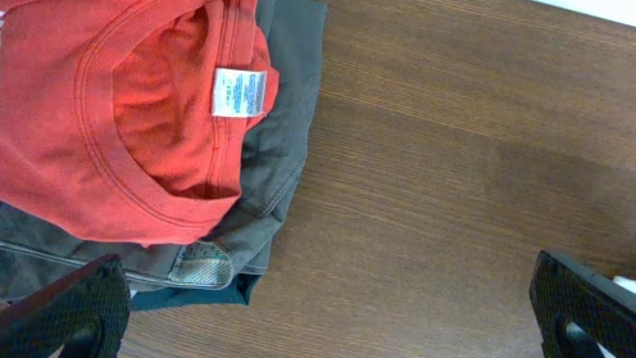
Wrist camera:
**How far is it, along the gripper's heading, from the fingertips to the red garment near column 73, row 127, in metres?**
0.18 m

**Report the distance the grey garment near column 17, row 253 lies ahead of the fingertips along the gripper's heading. Give it in metres.**
0.15 m

**How far across, left or right, is the grey garment near column 17, row 253 from the jaws, in metres?**
0.23 m left

